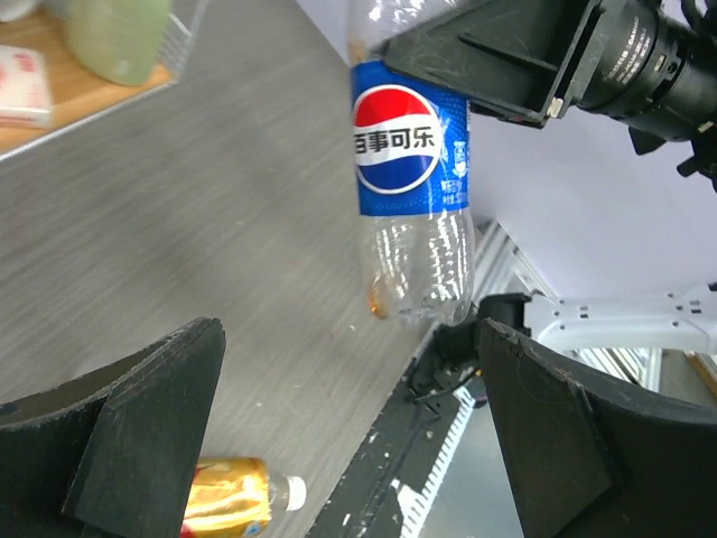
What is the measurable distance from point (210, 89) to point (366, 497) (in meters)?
0.536

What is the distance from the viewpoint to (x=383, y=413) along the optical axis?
55.7 centimetres

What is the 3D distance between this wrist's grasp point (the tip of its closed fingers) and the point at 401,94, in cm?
12.5

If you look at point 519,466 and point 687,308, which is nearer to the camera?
point 519,466

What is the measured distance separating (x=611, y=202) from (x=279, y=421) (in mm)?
624

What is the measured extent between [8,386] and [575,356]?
86.6cm

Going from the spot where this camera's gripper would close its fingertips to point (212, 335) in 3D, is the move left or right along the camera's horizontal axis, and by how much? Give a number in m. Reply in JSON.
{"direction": "left", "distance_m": 0.044}

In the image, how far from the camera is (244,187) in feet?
1.787

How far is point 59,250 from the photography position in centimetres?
40.4

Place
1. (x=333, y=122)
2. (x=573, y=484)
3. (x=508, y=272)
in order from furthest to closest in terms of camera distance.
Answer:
(x=508, y=272)
(x=333, y=122)
(x=573, y=484)

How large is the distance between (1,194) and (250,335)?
0.864 ft

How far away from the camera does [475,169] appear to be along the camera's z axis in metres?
0.808

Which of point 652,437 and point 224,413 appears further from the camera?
point 224,413

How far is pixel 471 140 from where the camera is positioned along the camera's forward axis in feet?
2.550

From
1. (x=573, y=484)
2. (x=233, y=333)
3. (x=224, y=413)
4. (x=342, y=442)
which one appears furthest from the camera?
(x=342, y=442)

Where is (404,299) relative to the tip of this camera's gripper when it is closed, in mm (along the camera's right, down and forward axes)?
(29, -2, 96)

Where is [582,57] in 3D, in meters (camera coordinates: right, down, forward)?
(0.106, -0.102, 0.207)

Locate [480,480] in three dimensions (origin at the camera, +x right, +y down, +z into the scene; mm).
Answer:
(170, 294, 616)

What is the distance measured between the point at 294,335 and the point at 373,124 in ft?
1.126

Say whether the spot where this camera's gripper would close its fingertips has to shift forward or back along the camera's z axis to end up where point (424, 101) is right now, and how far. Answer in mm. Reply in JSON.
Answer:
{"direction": "forward", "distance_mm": 65}

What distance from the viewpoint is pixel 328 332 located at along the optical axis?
0.550m

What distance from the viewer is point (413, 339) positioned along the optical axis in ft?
2.066

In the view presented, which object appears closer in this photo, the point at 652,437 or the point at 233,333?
the point at 652,437

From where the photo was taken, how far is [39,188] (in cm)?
41.1

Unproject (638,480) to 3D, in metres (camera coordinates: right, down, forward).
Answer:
(0.041, 0.031, 0.064)

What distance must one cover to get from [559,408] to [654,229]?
2.528ft

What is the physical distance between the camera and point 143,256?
0.447 metres
